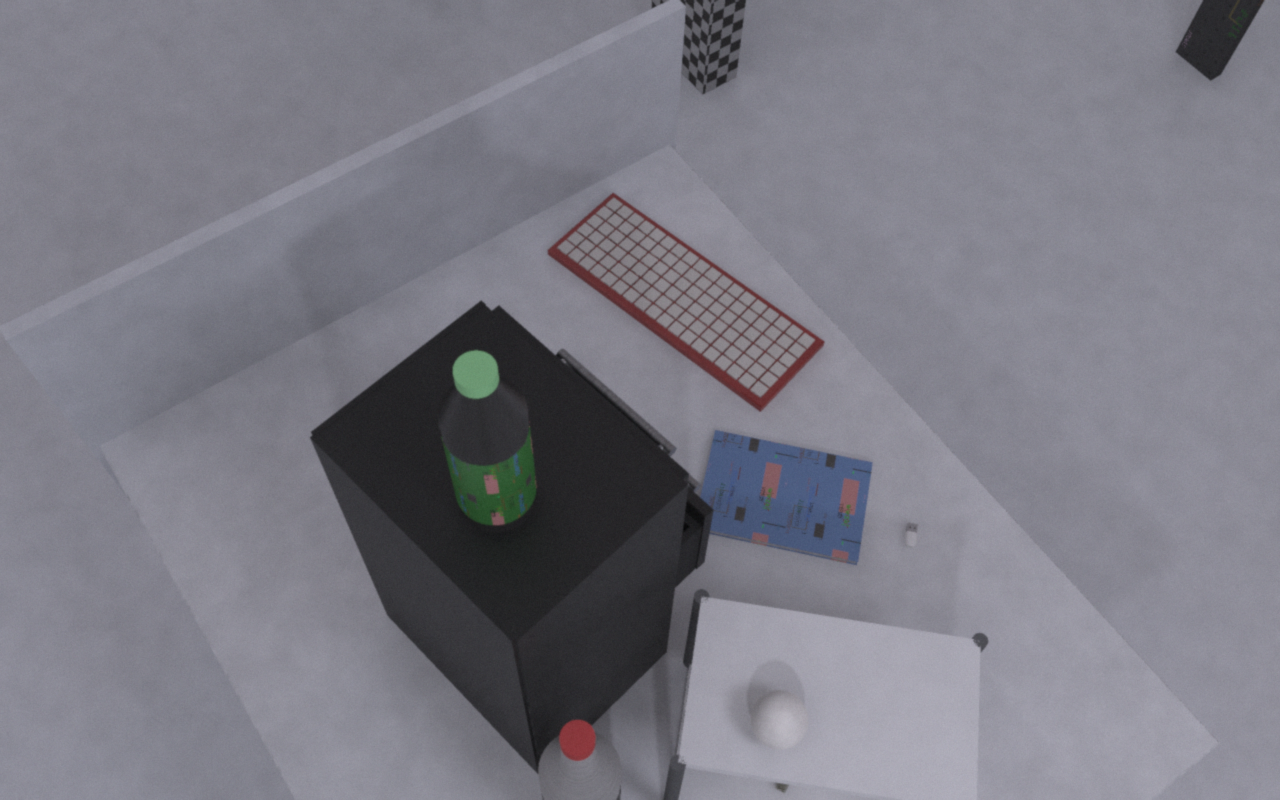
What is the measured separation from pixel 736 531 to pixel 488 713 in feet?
1.16

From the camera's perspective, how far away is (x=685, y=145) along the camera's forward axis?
8.373 feet

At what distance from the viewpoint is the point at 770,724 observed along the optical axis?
111.0cm

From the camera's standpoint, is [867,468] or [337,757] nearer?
[337,757]

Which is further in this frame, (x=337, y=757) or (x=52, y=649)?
(x=52, y=649)

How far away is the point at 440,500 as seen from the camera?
1.02 metres

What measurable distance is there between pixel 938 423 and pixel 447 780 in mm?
1232

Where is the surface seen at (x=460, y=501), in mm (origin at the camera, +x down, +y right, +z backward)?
(79, -140, -981)

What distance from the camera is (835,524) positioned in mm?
1468

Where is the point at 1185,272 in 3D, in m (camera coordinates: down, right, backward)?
(-0.245, 1.049, -2.423)

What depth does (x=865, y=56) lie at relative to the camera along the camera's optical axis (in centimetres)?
268.6

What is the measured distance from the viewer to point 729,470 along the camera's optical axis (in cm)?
150.0

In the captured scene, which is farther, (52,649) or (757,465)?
(52,649)

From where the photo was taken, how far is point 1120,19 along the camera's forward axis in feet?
9.05

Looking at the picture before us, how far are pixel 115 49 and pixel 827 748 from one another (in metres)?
2.23

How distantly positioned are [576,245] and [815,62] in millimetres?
1231

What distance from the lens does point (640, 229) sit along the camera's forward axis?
5.470ft
